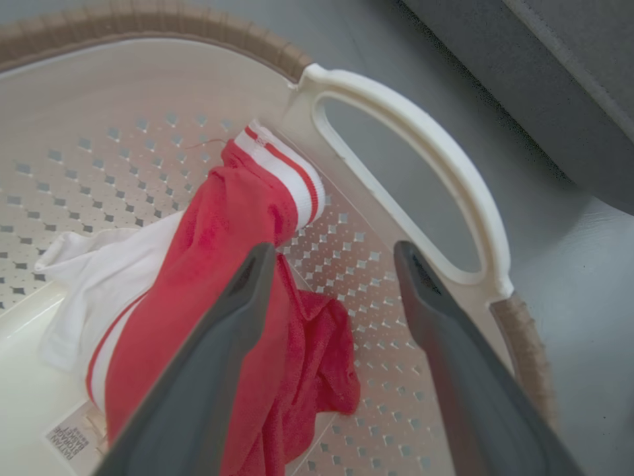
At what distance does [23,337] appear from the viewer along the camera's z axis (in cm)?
21.9

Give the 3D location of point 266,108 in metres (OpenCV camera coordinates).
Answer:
(-0.022, -0.058, 0.145)

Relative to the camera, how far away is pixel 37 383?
8.50 inches

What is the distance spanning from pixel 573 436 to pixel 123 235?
0.43 metres

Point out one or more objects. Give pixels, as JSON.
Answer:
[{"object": "side handle", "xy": [424, 158]}]

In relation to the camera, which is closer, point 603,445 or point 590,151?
point 590,151

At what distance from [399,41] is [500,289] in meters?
0.38

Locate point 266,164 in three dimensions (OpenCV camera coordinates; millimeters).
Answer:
(-23, -34, 150)

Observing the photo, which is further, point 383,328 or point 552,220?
point 552,220

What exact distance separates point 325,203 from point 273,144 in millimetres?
37

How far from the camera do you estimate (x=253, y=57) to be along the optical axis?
0.13m

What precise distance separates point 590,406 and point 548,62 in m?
0.33

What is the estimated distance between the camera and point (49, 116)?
13.5 cm

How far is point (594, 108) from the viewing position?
226 millimetres

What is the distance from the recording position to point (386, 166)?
32.4 cm

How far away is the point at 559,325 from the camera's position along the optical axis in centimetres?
31.2

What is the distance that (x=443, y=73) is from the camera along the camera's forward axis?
0.37m
